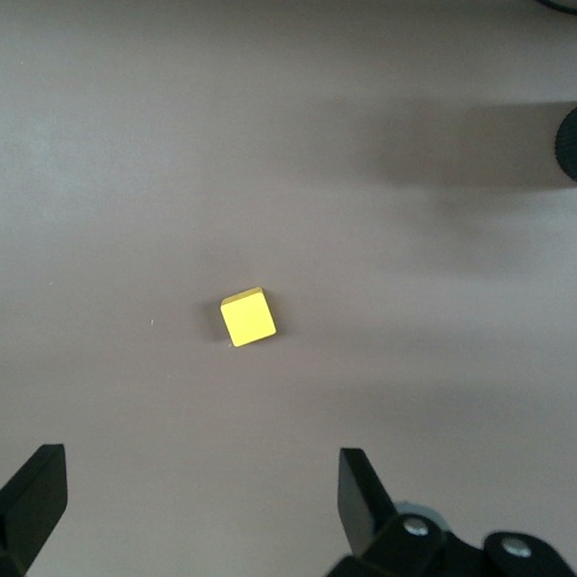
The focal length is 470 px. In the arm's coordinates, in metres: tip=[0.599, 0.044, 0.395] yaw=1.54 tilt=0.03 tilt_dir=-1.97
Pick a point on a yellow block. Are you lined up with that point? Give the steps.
Yellow block: pixel (248, 320)
Spot straight below the gripper: (234, 312)
Offset right in the image ≈ 0.015 m
Offset up in the image ≈ -0.009 m
Image right, in the arm's axes = (cos(yaw), sin(yaw)) = (cos(1.54), sin(1.54)) = (0.031, 1.000)
Image up, in the arm's axes = (-sin(yaw), cos(yaw)) = (-1.000, 0.031)
Move = offset right × image right + offset up × image up = 0.015 × (0.031, 1.000) + (-0.009) × (-1.000, 0.031) = (0.009, 0.015) m
New position = tip + move = (0.599, 0.044) + (0.009, 0.015) = (0.608, 0.059) m
Length of the move = √(0.009² + 0.015²) = 0.017 m
Lined up (within 0.02 m)? 0.017 < 0.02, so yes
